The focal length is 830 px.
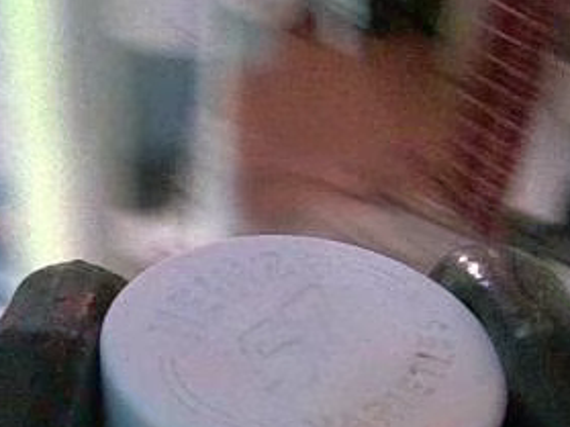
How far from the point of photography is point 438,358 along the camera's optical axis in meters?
0.075

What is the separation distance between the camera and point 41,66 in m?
0.616

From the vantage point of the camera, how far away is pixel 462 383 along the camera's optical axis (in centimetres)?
7.3

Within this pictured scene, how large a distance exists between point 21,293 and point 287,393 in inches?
1.15

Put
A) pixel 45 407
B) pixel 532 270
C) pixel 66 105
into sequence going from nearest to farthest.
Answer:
pixel 45 407 < pixel 532 270 < pixel 66 105

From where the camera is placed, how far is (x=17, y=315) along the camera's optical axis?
76 mm

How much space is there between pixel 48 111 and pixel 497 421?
608 mm

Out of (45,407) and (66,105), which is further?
(66,105)

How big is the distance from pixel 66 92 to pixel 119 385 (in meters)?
0.618

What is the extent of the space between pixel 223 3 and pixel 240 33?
49 mm

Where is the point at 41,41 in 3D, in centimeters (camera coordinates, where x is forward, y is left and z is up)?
(61.0, 18.2, 12.7)

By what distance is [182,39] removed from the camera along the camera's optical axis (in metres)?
0.829

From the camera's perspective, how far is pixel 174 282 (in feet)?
0.274

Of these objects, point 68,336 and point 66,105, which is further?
point 66,105

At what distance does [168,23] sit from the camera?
2.655ft

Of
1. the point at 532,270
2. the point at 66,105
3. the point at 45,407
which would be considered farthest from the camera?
the point at 66,105

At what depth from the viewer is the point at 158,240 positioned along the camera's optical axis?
896mm

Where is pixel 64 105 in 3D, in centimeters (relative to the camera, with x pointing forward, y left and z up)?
(65.5, 17.7, 8.6)

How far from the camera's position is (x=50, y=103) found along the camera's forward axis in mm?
636

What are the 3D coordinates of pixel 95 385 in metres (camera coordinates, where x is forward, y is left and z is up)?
(0.071, 0.017, -0.015)

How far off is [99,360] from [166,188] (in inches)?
34.52

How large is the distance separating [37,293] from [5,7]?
542mm
